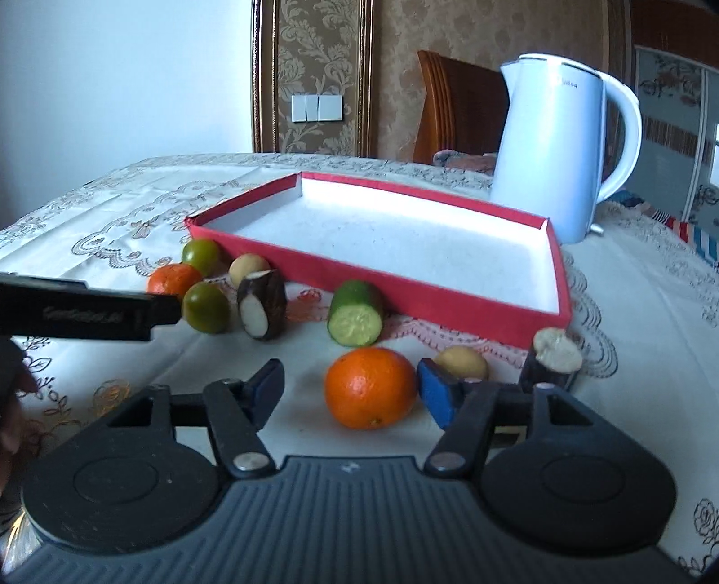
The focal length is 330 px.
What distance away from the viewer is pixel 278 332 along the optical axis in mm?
208

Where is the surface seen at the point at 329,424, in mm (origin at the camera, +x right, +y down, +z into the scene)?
(-9, 69, 154)

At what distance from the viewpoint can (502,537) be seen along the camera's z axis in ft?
0.12

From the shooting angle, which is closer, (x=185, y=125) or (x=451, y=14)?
(x=185, y=125)

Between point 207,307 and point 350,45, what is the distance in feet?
3.53

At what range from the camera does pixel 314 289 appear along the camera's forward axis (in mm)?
251

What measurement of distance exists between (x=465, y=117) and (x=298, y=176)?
103.6 centimetres

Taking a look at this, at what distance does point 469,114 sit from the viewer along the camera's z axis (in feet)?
3.77

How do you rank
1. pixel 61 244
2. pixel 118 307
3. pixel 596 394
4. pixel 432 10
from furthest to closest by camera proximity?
pixel 432 10 > pixel 61 244 > pixel 596 394 > pixel 118 307

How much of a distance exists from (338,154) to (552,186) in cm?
87.0

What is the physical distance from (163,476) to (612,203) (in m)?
0.83

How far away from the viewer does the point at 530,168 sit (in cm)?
34.4

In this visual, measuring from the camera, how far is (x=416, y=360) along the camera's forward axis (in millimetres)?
190

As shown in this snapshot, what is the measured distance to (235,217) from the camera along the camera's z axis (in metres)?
0.34

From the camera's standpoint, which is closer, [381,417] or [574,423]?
[574,423]

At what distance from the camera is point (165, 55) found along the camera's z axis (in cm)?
74.7

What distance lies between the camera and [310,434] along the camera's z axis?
0.15 metres

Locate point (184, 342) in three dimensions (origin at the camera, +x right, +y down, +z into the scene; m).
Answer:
(-0.106, 0.038, 0.198)

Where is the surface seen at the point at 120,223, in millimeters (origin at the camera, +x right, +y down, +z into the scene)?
(-311, -81, 375)

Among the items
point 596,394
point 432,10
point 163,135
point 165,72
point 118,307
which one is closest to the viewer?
point 118,307

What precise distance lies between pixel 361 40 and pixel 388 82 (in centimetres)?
21.1

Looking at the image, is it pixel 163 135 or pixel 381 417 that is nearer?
pixel 381 417

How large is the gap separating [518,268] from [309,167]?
43.4 centimetres
